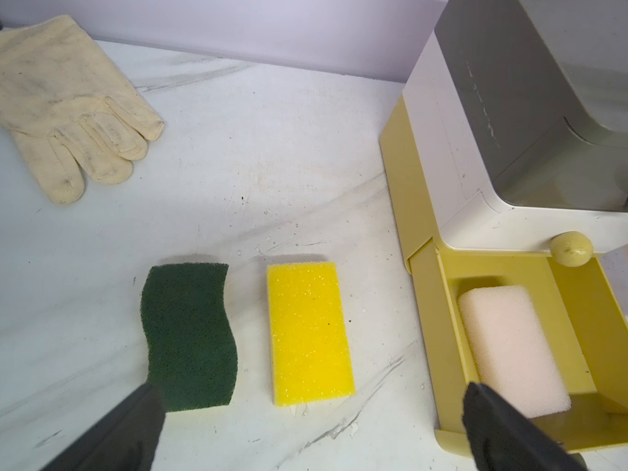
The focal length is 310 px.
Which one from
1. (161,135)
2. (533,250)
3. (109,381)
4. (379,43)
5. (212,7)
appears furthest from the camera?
(379,43)

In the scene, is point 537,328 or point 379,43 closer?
point 537,328

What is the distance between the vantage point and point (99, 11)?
409 millimetres

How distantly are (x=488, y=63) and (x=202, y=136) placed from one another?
0.993ft

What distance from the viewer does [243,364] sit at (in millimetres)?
279

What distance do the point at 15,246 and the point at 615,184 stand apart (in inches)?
18.90

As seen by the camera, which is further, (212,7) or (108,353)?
(212,7)

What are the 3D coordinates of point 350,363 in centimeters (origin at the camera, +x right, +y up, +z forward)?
(3.2, -10.6, 28.0)

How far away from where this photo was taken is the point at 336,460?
10.34 inches

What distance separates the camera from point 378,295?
333 millimetres

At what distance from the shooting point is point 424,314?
1.042 feet

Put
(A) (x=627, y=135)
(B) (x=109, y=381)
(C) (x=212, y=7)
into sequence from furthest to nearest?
(C) (x=212, y=7) > (B) (x=109, y=381) > (A) (x=627, y=135)

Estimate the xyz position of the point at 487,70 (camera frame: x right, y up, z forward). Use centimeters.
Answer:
(13.2, 11.8, 23.2)

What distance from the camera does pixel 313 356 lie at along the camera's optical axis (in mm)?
274

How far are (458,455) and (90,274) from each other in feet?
1.176

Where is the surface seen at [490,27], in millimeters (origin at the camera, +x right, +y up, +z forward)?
(134, 148, 230)

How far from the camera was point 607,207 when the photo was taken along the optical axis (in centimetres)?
23.4

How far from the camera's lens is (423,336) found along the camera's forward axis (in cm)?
32.4

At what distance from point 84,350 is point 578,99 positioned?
38.2 centimetres

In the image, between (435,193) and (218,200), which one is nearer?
(435,193)

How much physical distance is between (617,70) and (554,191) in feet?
0.301

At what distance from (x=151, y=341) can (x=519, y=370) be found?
32.8 cm

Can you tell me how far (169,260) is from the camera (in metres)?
0.304
